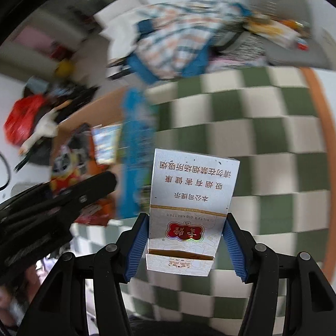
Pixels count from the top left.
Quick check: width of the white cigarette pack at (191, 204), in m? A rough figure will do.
0.06 m
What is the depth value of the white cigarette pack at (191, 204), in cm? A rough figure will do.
11 cm
